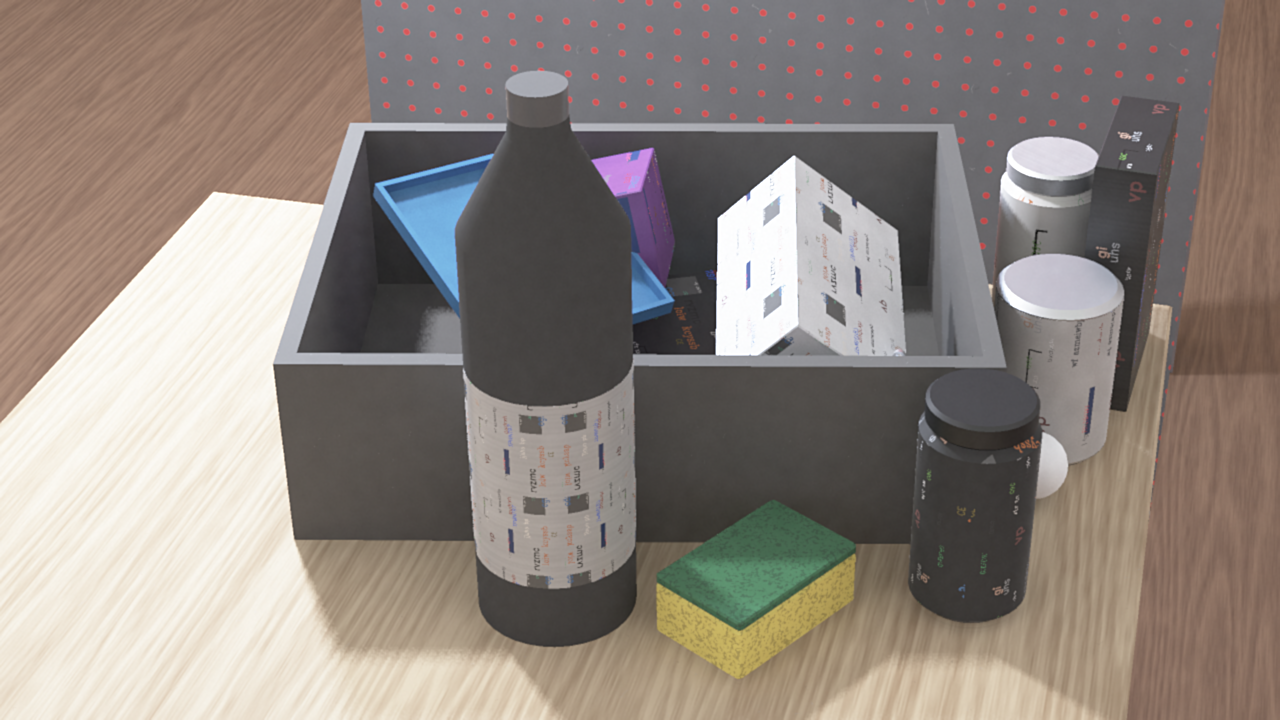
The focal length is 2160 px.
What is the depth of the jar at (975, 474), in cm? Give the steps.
Physical size ≈ 13.8 cm
Endpoints: (960, 621), (987, 369)
Apparent size = sqrt((987 - 960)^2 + (621 - 369)^2) = 253 px
Distance from the camera = focal length * physical size / apparent size = 2160 * 13.8 / 253 = 117.8 cm
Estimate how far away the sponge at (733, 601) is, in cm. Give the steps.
Physical size ≈ 10.5 cm
Endpoints: (677, 641), (832, 532)
Apparent size = sqrt((832 - 677)^2 + (641 - 532)^2) = 189 px
Distance from the camera = focal length * physical size / apparent size = 2160 * 10.5 / 189 = 120.0 cm
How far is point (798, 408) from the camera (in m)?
1.186
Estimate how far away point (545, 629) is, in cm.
115.3
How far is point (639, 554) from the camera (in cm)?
122.8
